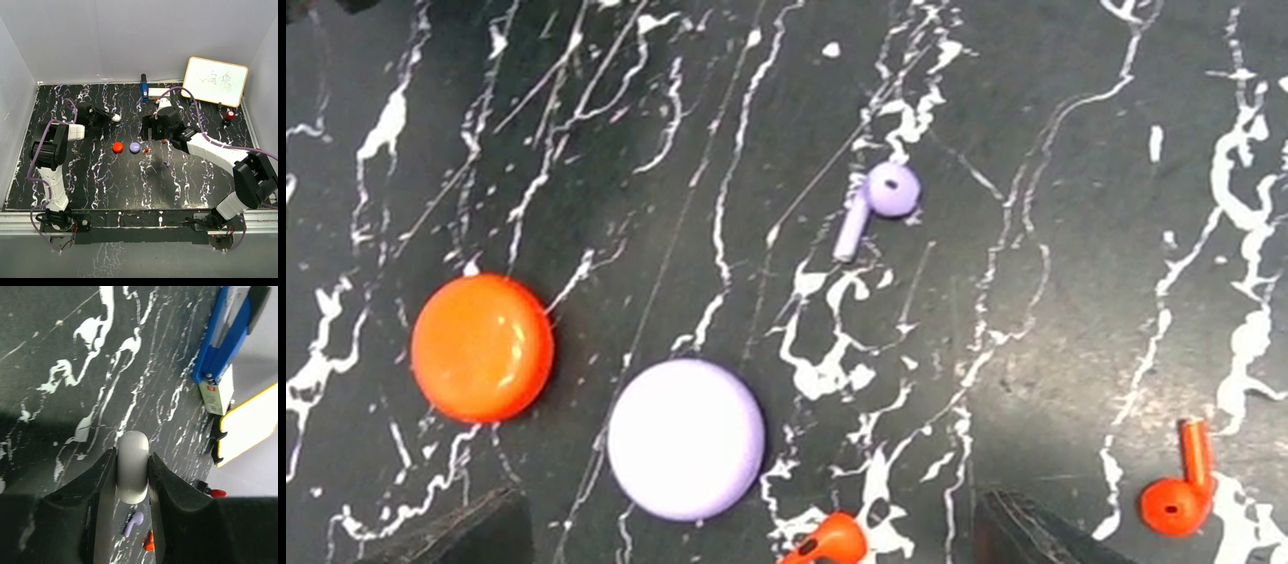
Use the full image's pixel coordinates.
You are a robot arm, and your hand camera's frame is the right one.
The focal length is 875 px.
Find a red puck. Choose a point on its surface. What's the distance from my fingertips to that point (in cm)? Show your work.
Where the fingertips would meet: at (749, 506), depth ≈ 14.9 cm
Red puck: at (484, 347), depth ≈ 28.1 cm
Forward = object depth - fingertip depth = 28.1 - 14.9 = 13.2 cm
Right of the fingertips ≈ -9.3 cm
Down from the fingertips ≈ -3.6 cm
Straight-line distance = √(forward² + right² + down²) = √(13.2² + (-9.3)² + (-3.6)²) = 16.5 cm
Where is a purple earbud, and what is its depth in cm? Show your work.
Position in the image: (874, 205)
Edge pixels: (840, 231), (911, 175)
Span in the image = √((911 - 840)² + (231 - 175)²) = 90 px
True span ≈ 2.7 cm
Distance = focal length × true span / span in the image = 875 × 2.7 / 90 = 26.2 cm
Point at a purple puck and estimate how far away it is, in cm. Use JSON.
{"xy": [685, 440], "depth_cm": 26.0}
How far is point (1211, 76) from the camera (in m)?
0.244
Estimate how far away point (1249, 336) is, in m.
0.239
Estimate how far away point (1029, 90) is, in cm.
25.8
